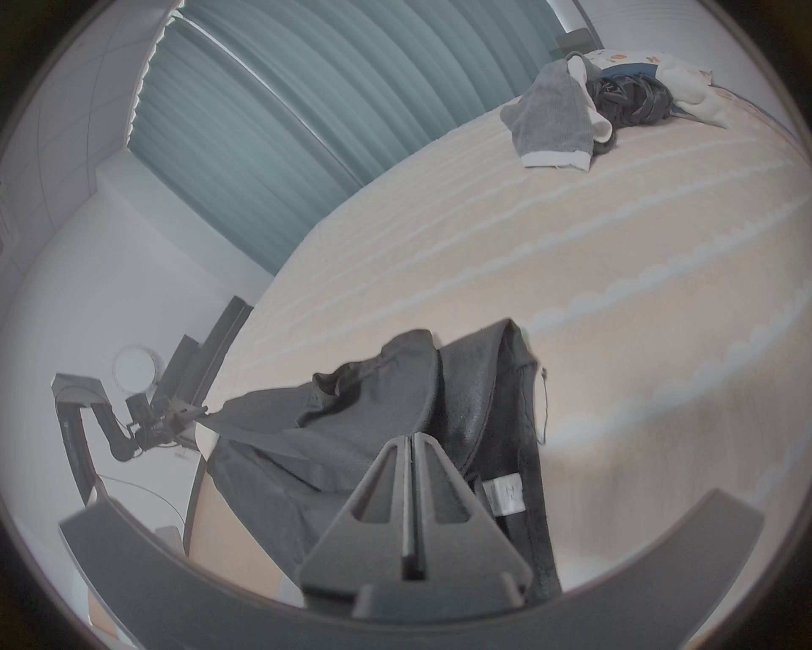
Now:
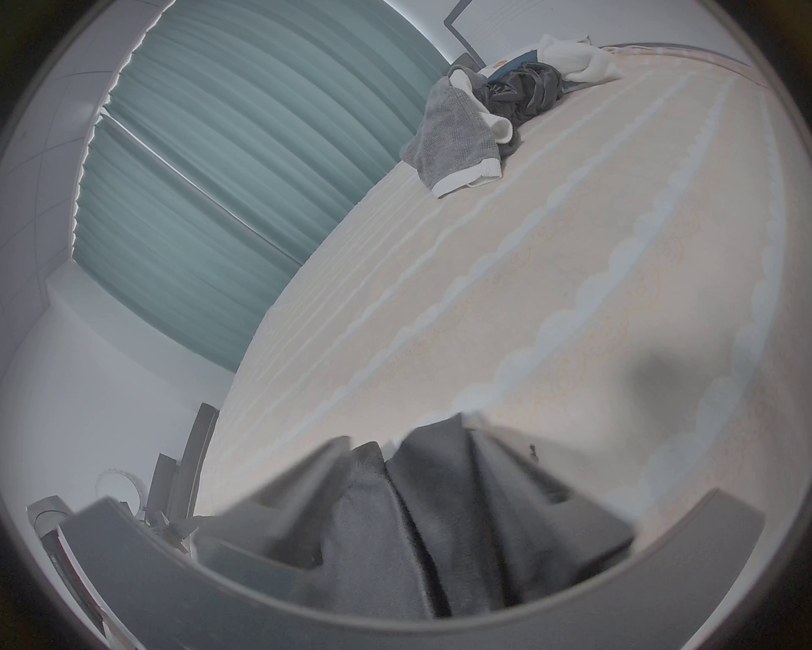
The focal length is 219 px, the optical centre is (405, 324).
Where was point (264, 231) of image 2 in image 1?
[333, 146]
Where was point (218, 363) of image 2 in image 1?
[257, 261]
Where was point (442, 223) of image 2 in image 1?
[524, 192]
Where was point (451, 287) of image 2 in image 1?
[518, 248]
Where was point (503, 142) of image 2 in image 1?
[599, 141]
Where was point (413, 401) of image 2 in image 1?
[466, 321]
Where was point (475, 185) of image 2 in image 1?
[563, 169]
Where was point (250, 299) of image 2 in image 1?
[304, 209]
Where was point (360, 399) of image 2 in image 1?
[419, 311]
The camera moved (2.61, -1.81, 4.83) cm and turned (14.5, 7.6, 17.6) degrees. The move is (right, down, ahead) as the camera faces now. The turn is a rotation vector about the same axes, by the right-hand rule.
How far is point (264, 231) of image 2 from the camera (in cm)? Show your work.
Same point in image 1: (333, 146)
Lens distortion: too large to triangulate
Estimated depth ≈ 131.4 cm
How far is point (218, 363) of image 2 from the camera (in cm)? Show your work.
Same point in image 1: (257, 261)
Lens distortion: too large to triangulate
Estimated depth ≈ 194.4 cm
